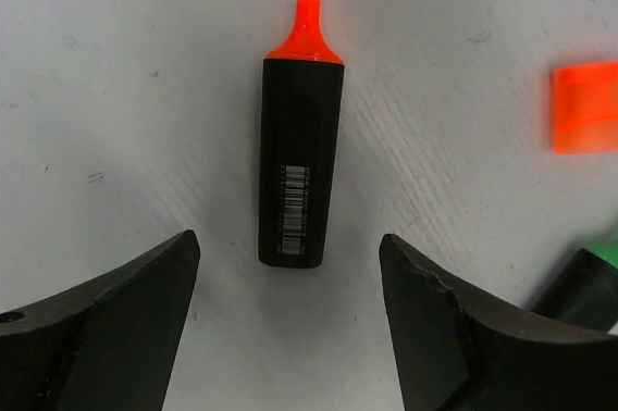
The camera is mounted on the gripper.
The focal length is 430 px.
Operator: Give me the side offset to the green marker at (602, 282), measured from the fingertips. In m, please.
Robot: 0.114 metres to the right
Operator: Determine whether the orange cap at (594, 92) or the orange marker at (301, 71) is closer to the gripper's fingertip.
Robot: The orange marker
